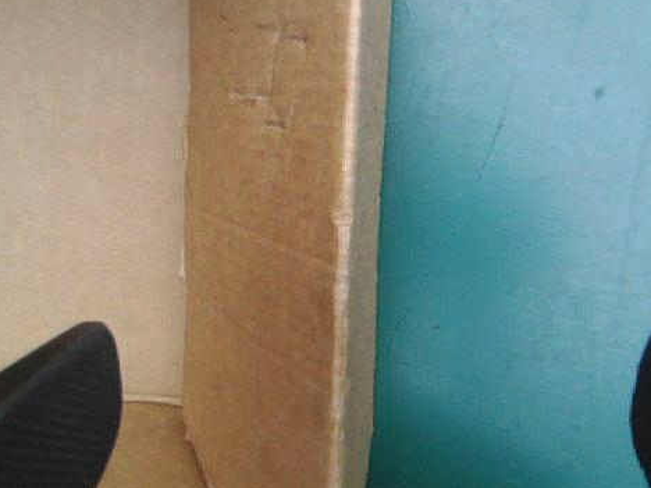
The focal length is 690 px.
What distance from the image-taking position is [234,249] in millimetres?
206

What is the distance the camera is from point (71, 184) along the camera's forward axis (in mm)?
278

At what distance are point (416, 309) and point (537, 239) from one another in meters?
0.053

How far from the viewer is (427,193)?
257 mm

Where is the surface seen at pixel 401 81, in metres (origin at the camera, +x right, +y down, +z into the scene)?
(0.028, -0.061, 0.253)

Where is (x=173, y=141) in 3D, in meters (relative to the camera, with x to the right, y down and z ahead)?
(-0.059, -0.040, 0.269)

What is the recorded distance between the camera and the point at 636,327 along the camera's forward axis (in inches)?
9.84

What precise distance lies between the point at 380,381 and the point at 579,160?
4.43 inches

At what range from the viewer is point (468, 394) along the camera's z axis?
0.866 feet

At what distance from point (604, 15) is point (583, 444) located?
15.8cm

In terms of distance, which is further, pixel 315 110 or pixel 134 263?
pixel 134 263

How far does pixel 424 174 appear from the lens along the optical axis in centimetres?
25.7

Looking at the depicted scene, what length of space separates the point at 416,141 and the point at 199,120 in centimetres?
8.2

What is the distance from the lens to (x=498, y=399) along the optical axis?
26.2cm

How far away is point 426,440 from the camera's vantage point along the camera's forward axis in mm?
269

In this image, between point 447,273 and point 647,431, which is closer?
point 647,431

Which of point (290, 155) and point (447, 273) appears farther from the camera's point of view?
point (447, 273)

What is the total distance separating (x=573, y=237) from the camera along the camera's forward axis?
25.0cm

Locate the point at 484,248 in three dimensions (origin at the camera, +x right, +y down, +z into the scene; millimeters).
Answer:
(60, 2, 256)

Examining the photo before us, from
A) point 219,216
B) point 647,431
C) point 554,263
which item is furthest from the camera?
point 554,263

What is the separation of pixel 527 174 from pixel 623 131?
0.123 feet

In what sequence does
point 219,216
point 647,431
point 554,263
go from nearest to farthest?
point 647,431 < point 219,216 < point 554,263

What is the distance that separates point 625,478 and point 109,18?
262mm
